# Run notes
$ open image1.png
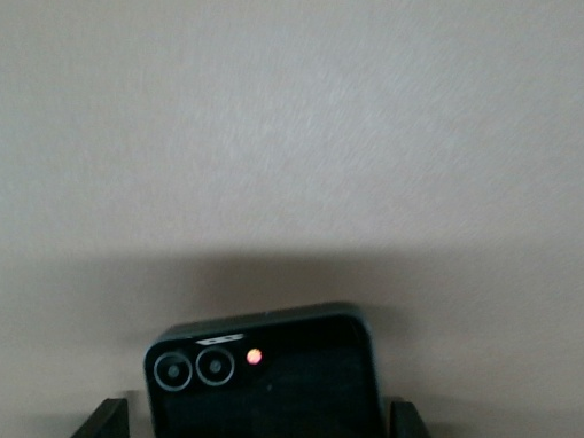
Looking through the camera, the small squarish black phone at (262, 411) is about 0.130 metres away.
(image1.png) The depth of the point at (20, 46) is 0.147 metres.
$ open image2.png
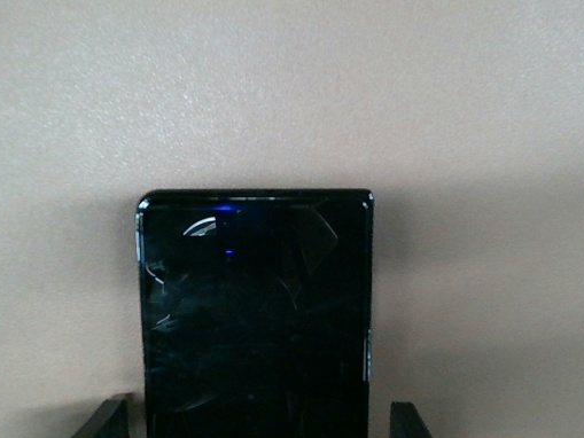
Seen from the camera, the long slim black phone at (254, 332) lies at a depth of 0.129 metres.
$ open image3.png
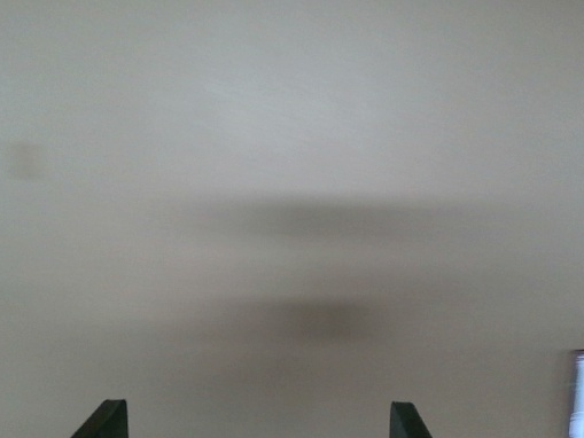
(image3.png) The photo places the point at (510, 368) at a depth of 0.367 metres.
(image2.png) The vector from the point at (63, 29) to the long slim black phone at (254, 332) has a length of 0.102 metres.
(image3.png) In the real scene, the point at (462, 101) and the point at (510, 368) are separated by 0.223 metres, point to point.
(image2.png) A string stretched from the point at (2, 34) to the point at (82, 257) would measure 0.066 metres.
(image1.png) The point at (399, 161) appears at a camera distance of 0.142 metres.
